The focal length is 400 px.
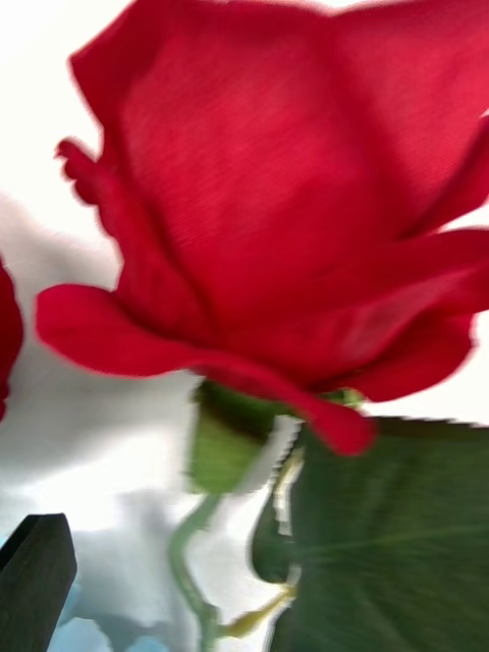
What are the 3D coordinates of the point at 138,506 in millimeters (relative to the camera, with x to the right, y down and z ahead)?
(-31, 56, 124)

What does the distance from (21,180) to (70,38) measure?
3.6 centimetres

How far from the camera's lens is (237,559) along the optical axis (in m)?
0.13

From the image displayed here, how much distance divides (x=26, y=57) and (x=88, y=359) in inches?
3.42

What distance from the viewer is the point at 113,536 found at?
126 mm

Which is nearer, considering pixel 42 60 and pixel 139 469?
pixel 42 60

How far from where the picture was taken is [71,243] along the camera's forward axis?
0.10 metres

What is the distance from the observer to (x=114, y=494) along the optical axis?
0.12 metres

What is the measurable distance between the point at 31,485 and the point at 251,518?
0.224ft

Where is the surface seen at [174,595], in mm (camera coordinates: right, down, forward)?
(-21, 89, 132)

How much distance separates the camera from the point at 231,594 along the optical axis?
0.435 feet

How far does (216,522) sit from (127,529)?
28 mm

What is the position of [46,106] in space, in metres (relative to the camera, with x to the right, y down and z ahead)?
(-0.048, -0.055, 0.098)

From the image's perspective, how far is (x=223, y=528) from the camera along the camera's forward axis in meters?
0.13

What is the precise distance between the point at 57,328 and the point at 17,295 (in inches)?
2.59

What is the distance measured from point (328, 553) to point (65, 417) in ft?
0.28

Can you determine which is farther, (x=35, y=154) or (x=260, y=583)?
(x=260, y=583)

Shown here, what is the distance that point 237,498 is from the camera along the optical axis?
0.12 meters

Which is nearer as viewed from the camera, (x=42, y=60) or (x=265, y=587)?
(x=42, y=60)

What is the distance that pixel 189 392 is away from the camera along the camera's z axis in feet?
0.38

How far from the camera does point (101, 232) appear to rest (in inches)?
4.13
